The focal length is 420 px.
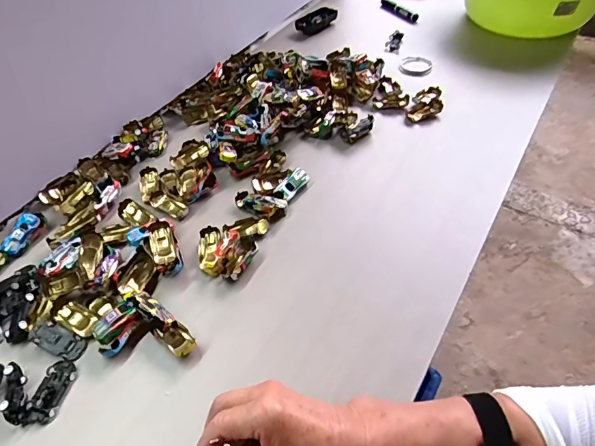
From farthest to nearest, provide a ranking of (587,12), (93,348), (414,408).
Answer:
(587,12) → (93,348) → (414,408)

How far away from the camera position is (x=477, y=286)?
136.0 centimetres

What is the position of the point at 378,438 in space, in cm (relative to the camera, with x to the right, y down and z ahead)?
(5.8, 15.7, 31.1)

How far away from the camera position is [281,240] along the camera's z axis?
0.569 m

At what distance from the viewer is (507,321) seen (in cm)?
129.4

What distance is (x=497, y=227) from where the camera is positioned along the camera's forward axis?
149.5cm

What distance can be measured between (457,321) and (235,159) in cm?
92.9

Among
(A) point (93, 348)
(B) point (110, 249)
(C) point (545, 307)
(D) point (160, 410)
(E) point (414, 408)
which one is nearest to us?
(E) point (414, 408)

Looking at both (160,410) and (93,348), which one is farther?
(93,348)

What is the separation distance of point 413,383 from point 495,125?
449 mm

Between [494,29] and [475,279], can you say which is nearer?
[494,29]

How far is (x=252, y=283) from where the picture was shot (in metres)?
0.524

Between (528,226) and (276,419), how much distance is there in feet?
4.844

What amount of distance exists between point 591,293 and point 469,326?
0.421 meters

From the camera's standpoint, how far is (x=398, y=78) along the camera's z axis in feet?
2.754

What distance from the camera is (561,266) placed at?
4.662 ft

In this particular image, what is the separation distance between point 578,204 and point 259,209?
1488 mm

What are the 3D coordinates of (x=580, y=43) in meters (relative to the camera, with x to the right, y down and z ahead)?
(1.368, -0.874, 2.140)

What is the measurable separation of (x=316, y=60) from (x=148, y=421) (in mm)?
695

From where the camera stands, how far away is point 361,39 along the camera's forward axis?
946mm

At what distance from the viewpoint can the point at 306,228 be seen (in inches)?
23.32

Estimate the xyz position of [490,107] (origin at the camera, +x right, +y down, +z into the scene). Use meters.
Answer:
(0.316, -0.190, 0.714)

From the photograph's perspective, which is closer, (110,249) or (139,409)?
(139,409)
